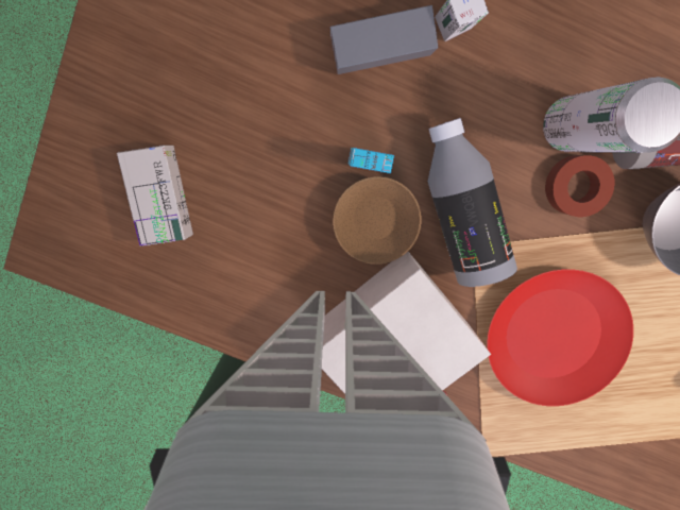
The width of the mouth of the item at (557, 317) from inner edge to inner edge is 15.3 cm.
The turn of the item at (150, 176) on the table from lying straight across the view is 82 deg.
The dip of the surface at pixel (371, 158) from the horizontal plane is 0 deg.
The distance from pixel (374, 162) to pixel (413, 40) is 11.6 cm.
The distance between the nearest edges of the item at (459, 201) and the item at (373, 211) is 1.5 cm.
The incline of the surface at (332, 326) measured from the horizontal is 90 deg.
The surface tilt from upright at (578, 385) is 59 deg.
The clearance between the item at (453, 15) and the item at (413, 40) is 0.9 cm.
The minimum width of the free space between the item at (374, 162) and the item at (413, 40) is 7.1 cm.
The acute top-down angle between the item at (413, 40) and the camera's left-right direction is 11 deg.
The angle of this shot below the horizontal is 77 deg.
